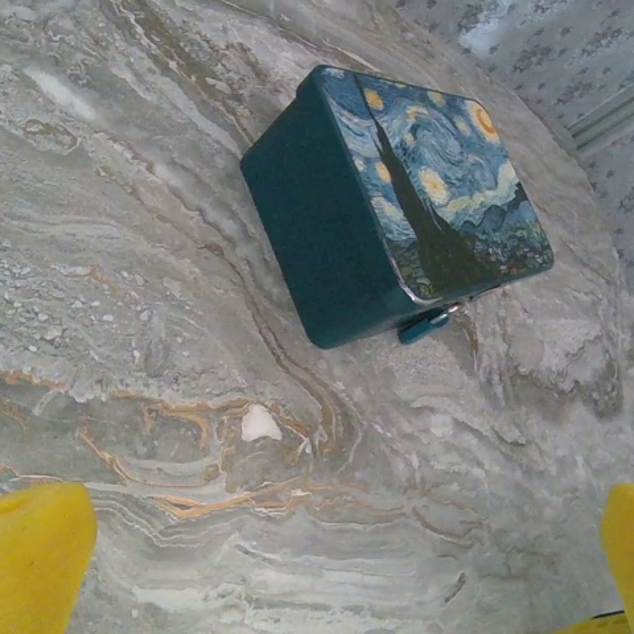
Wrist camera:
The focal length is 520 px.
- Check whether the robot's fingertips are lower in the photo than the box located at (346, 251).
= yes
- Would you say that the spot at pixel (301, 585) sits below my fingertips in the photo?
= yes
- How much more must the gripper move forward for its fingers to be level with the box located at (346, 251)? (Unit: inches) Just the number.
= 6.7
